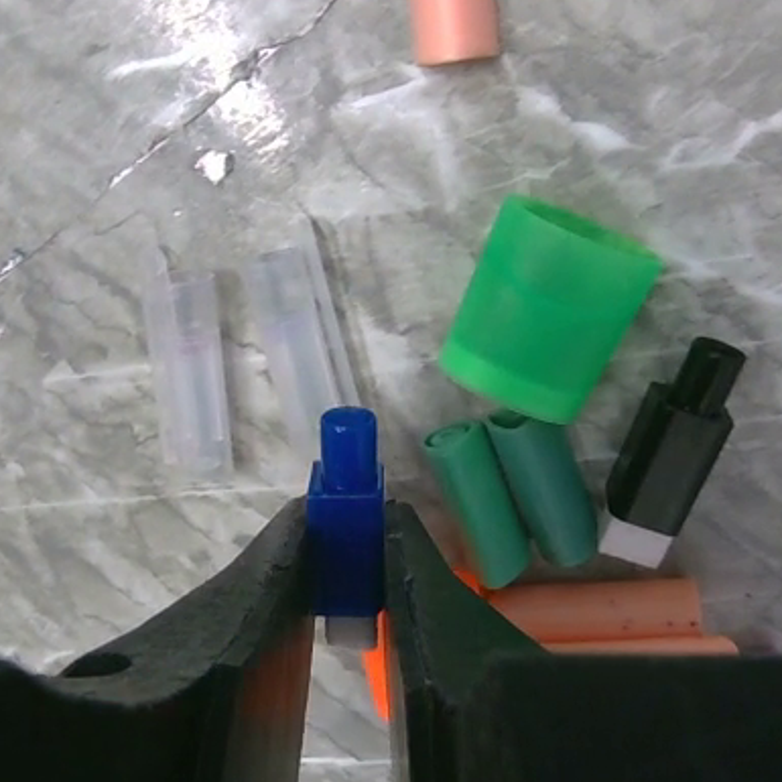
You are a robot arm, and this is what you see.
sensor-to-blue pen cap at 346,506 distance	12 centimetres
